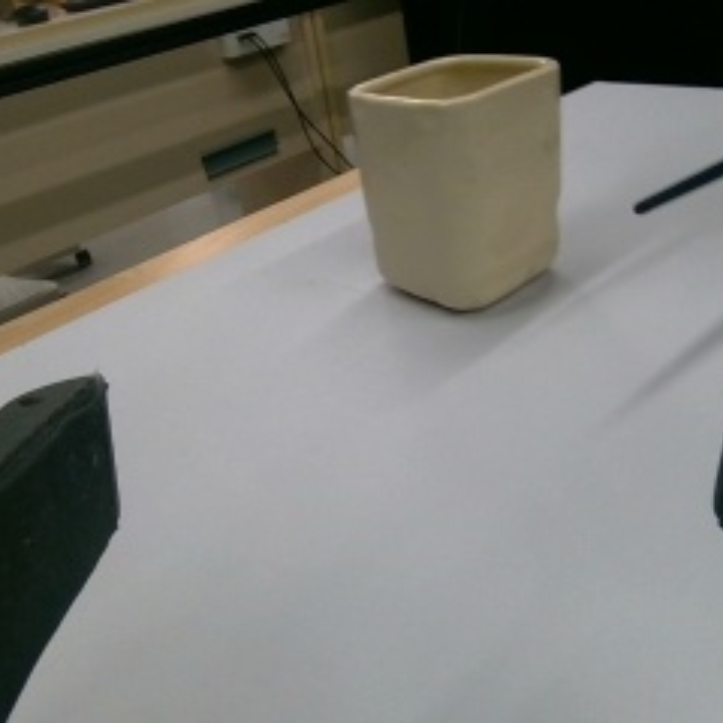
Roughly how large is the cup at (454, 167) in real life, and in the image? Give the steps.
Physical span ≈ 13.5 cm
Edges: (454, 58), (454, 308)
Span in pixels = 308 − 58 = 250 px
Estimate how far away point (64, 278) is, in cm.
206.7
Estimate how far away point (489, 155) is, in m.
0.29
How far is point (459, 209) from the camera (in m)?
0.30
